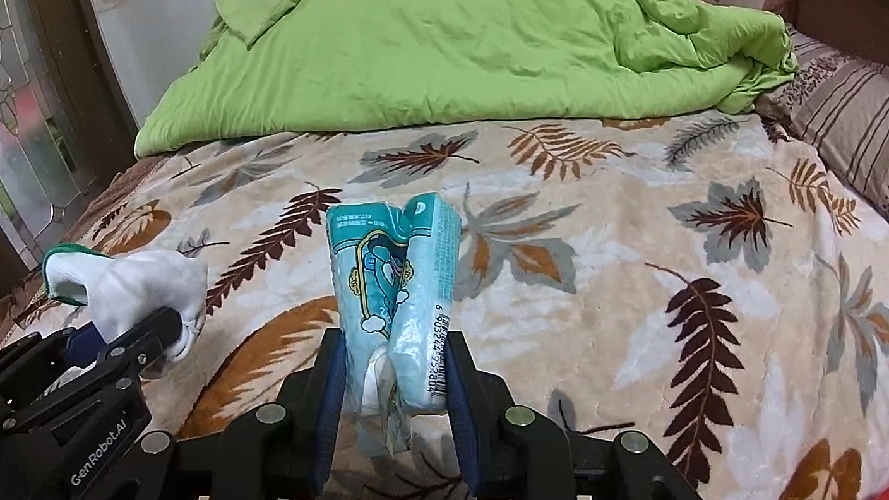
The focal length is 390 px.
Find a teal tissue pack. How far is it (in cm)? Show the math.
Pixel: (391, 284)
Opposite edges: (342, 332), (449, 320)
Span in pixels = √((449 − 342)² + (332 − 320)²) = 108 px
Actual span ≈ 3.3 cm
Distance = focal length × actual span / span in pixels = 390 × 3.3 / 108 = 11.9 cm
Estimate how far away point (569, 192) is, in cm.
34.0
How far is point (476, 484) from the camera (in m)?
0.065
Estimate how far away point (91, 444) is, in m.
0.079
